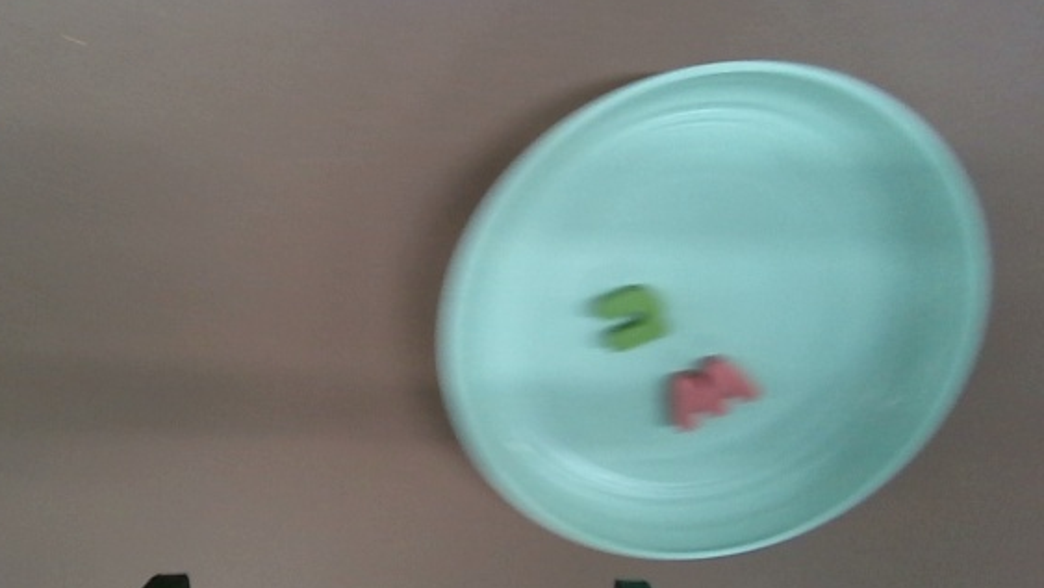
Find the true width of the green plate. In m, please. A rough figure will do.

The estimated width of the green plate is 0.20 meters.

